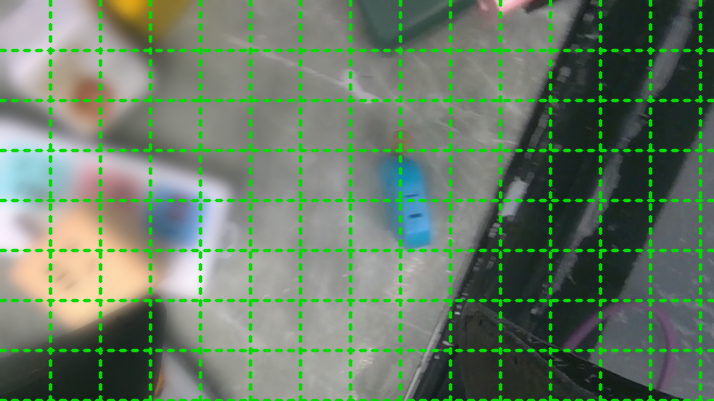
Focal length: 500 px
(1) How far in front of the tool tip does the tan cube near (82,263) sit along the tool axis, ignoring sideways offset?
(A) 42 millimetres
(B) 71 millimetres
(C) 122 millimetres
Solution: B
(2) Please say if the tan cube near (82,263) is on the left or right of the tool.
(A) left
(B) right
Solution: A
